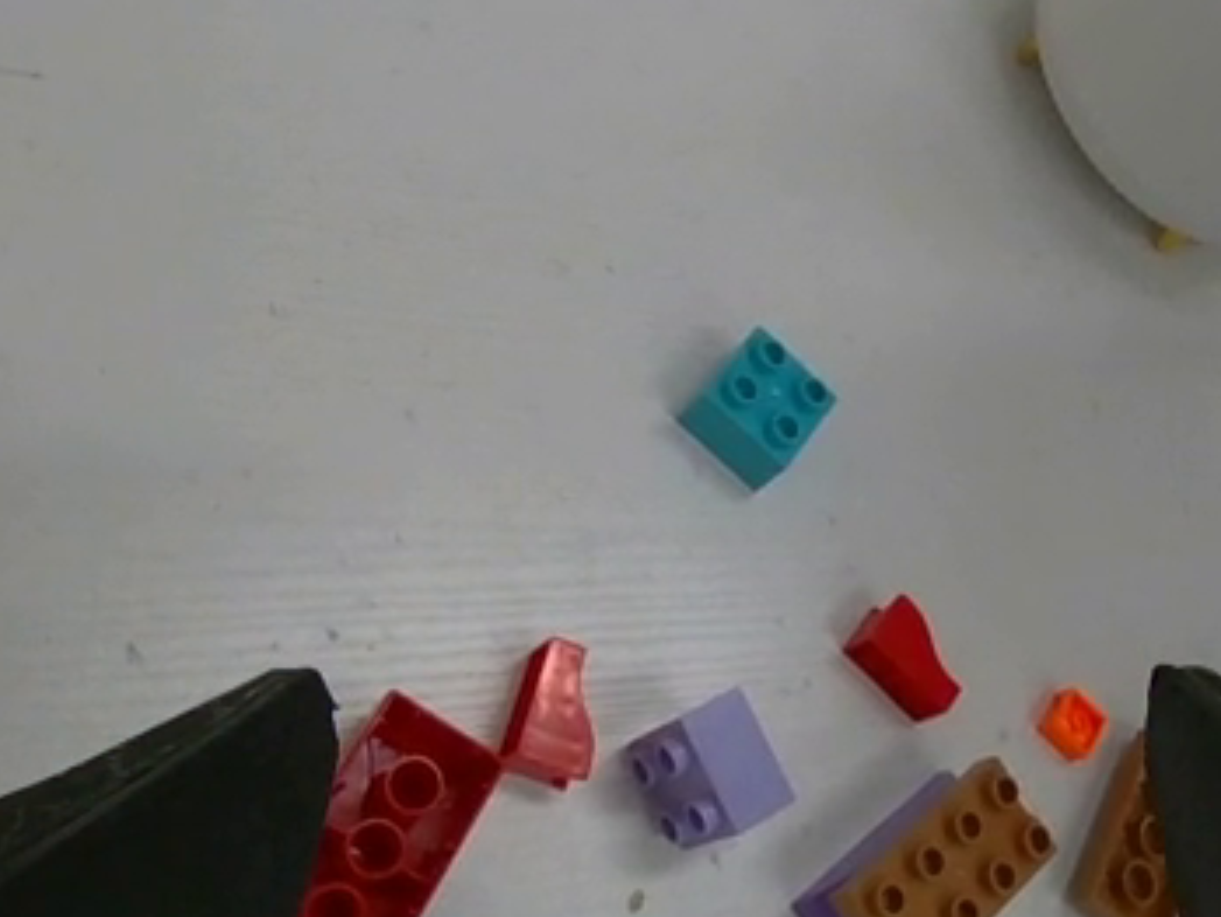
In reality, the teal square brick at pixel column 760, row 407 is 3.1 cm wide.
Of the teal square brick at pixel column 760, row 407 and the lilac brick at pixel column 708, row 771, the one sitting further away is the teal square brick.
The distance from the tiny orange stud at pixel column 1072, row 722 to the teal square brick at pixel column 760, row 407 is 13.8 cm.
